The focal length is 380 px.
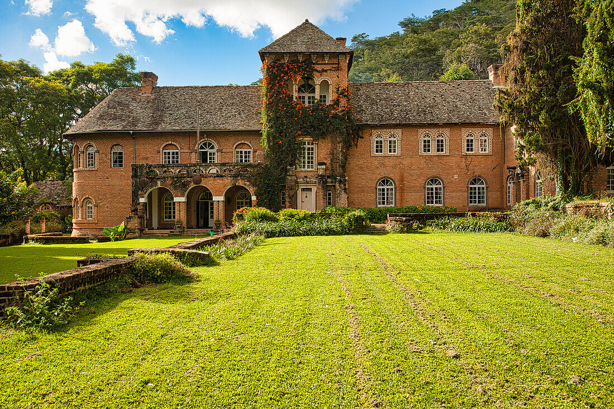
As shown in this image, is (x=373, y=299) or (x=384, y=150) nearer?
(x=373, y=299)

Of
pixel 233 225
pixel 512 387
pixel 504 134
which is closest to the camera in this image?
pixel 512 387

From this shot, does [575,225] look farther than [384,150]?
No

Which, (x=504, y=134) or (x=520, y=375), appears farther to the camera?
(x=504, y=134)

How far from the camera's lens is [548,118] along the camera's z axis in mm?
17484

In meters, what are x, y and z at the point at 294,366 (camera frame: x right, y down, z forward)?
(-0.13, 1.70, 3.96)

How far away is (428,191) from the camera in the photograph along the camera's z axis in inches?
1065

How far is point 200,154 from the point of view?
27.6m

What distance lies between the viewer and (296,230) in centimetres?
1809

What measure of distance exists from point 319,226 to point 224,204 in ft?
29.7

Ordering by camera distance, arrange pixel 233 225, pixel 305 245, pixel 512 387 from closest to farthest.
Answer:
pixel 512 387
pixel 305 245
pixel 233 225

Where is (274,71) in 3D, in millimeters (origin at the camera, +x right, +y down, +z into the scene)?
(-2215, -9206, 26109)

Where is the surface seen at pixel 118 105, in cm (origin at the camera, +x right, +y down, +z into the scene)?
(-1472, -774, 2948)

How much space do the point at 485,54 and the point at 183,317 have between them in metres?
55.8

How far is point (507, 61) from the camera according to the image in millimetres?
19750

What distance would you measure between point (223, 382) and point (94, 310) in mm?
3141

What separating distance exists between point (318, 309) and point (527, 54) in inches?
739

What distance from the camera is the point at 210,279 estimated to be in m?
7.91

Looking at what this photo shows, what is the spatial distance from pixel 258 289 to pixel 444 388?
159 inches

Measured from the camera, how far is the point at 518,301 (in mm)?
5902

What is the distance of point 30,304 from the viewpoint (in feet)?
17.3

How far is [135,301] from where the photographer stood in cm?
627

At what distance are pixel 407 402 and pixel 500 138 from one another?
27469 mm
